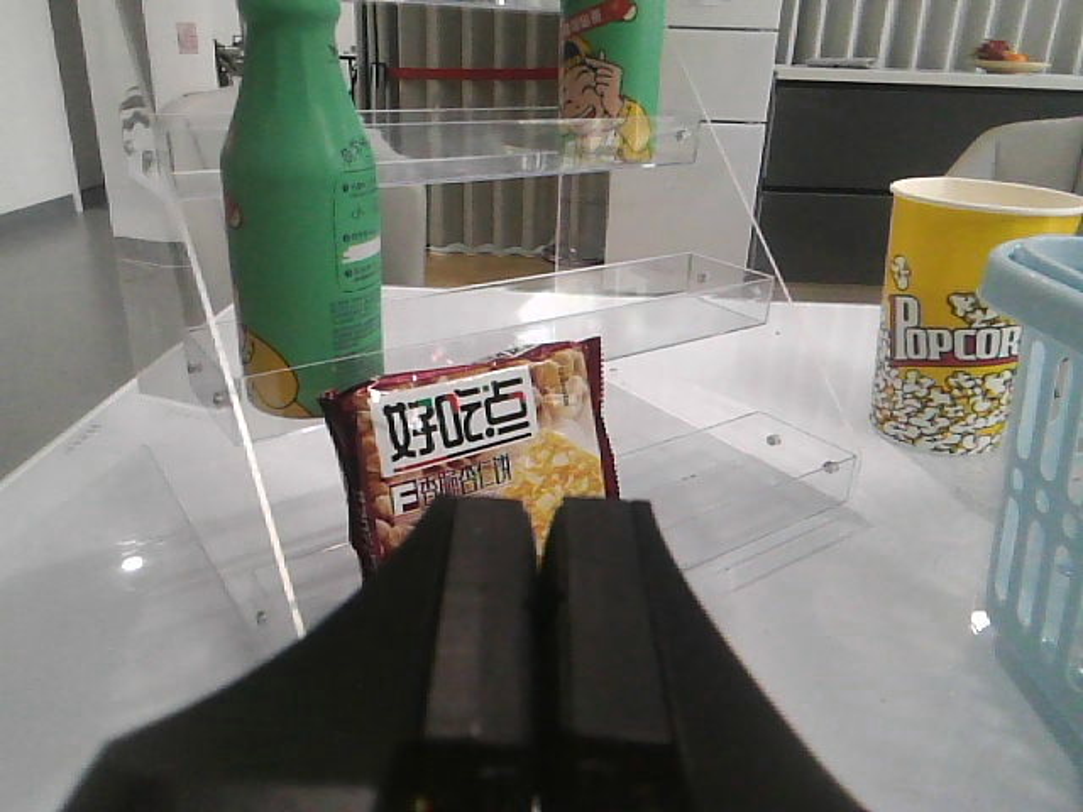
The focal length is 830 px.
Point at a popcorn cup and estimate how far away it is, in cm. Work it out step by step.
Position in the image: (945, 347)
Opposite edges: (964, 452), (988, 181)
Span in pixels = √((988 − 964)² + (452 − 181)²) = 272 px
Actual span ≈ 19.5 cm
Depth = focal length × actual span / span in pixels = 830 × 19.5 / 272 = 59.5 cm
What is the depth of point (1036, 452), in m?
0.35
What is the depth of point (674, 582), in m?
0.10
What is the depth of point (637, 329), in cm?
47.9
